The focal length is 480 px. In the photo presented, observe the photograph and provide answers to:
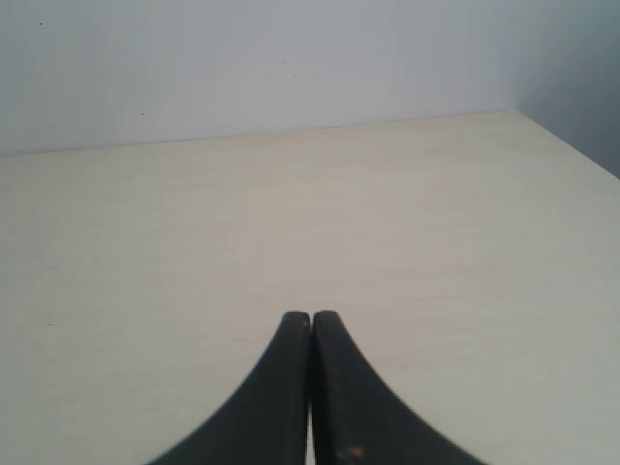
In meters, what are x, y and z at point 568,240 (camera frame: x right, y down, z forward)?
(0.238, 0.025, 0.441)

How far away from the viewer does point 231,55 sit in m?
0.609

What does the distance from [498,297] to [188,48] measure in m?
0.459

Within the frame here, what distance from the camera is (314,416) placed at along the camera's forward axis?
0.104m

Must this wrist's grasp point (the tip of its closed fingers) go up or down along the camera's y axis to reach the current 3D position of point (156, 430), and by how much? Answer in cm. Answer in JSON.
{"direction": "down", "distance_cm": 10.4}

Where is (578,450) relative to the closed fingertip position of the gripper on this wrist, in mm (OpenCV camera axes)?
(157, 105, 158)

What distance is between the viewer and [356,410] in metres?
0.075

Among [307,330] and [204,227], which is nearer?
[307,330]

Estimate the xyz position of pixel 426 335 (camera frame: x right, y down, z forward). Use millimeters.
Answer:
(88, 90, 355)

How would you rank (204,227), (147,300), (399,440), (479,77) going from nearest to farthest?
(399,440)
(147,300)
(204,227)
(479,77)

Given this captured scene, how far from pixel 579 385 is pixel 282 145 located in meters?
0.445

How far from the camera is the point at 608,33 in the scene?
65.6cm

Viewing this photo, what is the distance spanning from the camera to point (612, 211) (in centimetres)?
47.8

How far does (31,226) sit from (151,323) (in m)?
0.216

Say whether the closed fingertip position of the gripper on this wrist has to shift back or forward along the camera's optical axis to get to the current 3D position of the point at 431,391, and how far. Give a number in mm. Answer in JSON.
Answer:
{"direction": "forward", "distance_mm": 196}

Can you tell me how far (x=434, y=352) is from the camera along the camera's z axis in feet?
1.122

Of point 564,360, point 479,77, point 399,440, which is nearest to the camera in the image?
point 399,440

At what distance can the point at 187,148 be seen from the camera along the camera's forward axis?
0.652 metres

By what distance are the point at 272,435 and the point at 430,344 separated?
11.91 inches

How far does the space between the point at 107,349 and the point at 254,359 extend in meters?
0.112

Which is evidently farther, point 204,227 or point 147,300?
point 204,227

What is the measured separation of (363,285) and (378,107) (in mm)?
350

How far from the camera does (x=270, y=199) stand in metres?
0.530

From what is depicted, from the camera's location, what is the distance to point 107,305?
1.304 ft

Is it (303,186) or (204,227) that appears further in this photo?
(303,186)

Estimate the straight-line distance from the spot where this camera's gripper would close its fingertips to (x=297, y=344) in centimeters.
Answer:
2.3

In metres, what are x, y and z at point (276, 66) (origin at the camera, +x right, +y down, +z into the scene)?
(-0.042, -0.193, 0.625)
